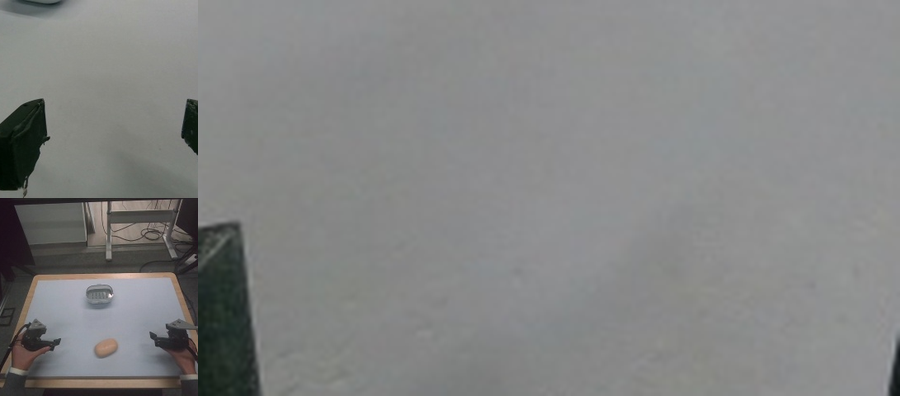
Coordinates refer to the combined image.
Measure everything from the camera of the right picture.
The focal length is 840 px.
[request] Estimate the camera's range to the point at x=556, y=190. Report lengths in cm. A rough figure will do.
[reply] Looks like 17cm.
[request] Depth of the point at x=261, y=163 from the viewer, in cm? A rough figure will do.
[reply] About 16cm from the camera.
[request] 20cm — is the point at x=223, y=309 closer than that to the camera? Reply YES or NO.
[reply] YES
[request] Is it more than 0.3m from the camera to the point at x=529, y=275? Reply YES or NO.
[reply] NO
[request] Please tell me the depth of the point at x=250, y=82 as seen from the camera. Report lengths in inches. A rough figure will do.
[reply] Looks like 7in.
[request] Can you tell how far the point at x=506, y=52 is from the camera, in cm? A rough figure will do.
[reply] Around 18cm.
